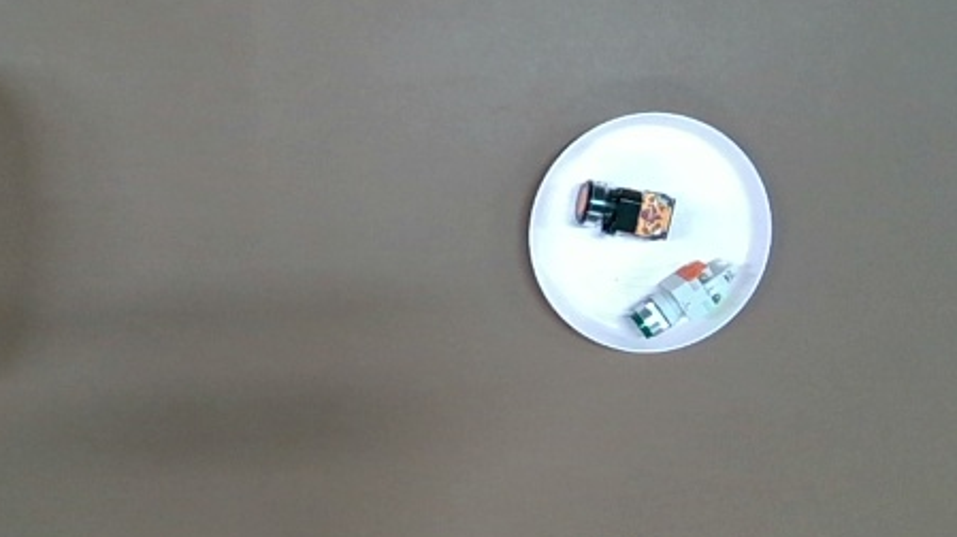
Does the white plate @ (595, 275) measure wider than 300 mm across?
Nope.
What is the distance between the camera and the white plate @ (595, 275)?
Around 65 cm.
